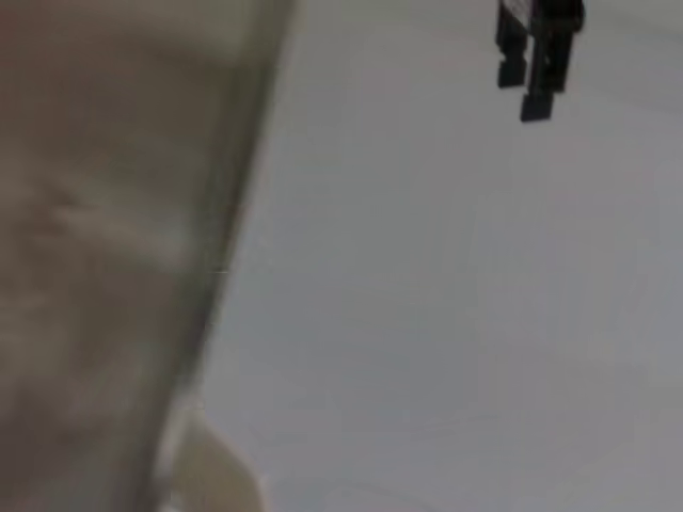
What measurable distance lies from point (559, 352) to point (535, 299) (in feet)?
0.15

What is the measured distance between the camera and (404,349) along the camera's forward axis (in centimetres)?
49.9

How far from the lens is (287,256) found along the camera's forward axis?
0.51 metres

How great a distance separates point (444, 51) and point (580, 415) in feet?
1.00

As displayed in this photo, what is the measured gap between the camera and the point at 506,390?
0.50 meters

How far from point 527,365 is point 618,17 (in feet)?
0.96

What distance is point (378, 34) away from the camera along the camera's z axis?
20.32 inches

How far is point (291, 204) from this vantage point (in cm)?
51.1

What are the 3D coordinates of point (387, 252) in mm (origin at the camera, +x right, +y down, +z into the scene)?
(32, -4, 519)

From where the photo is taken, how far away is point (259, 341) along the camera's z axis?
1.614 feet

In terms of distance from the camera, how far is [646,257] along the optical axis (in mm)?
538

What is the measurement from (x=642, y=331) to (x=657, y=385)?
0.143 feet

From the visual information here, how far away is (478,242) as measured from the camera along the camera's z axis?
20.71 inches

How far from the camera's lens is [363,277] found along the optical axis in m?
0.51

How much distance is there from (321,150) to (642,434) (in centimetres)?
33.4

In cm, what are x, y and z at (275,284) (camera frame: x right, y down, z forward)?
(-5.7, 2.1, 50.6)

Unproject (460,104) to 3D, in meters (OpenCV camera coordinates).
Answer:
(0.090, -0.124, 0.523)

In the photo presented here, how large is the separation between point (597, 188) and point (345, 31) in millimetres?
240
